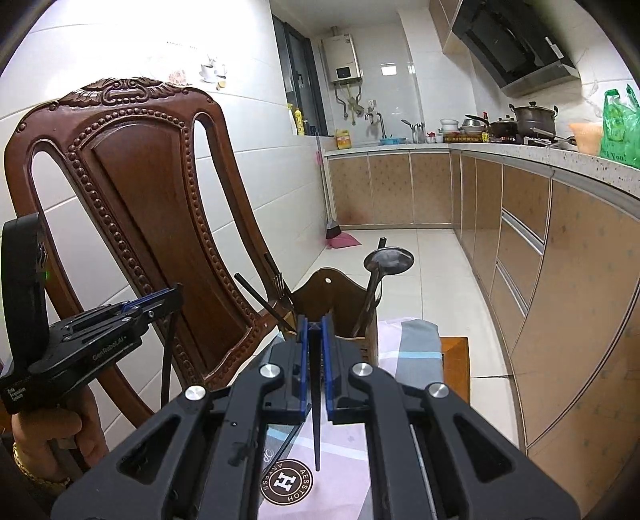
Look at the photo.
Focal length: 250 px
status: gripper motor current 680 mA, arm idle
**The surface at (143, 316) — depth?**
5.5 inches

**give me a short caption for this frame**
Gripper at a kitchen utensil holder

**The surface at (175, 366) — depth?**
12.0 inches

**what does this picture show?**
A wrist camera view of a dark gripper in front of a utensil holder on a cloth, with a carved wooden chair and a kitchen behind it.

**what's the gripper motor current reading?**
680 mA

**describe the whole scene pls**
A black gripper with blue parts reaches toward a holder of utensils standing on a pale patterned cloth, and a hand holds another black device at the left. A carved dark wooden chair stands beside it against a white tiled wall. Behind is a kitchen with curved brown cabinets, pots on the counter, a dark range hood and a wall-mounted water heater.

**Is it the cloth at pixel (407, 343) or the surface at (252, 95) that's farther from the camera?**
the surface at (252, 95)

